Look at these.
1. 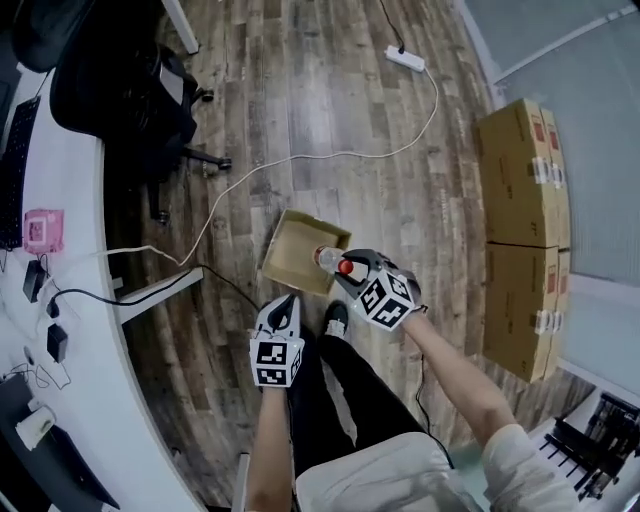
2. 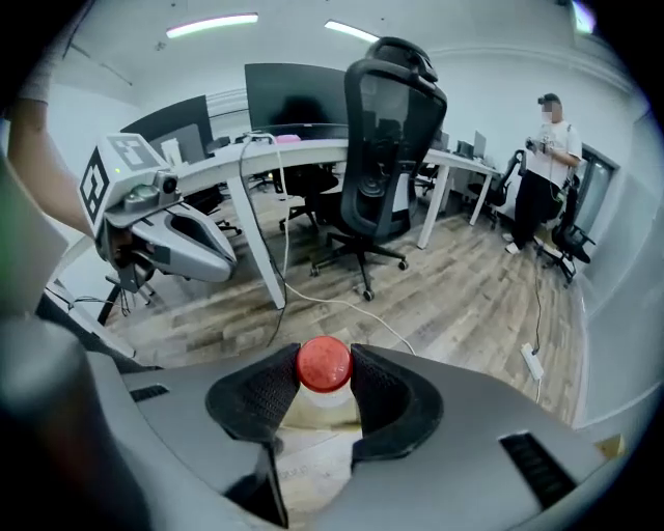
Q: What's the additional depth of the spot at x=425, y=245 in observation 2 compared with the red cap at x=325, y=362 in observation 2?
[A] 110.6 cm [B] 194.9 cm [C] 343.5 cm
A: A
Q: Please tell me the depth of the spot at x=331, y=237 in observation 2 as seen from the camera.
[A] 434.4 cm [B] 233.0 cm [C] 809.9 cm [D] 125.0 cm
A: D
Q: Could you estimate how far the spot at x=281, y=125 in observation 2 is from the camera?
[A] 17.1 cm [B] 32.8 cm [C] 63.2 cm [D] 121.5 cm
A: C
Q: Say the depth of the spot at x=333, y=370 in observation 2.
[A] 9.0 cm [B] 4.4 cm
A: A
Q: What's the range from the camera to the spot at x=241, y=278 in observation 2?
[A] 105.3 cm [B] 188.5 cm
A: A
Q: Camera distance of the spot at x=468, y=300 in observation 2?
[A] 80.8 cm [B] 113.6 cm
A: A
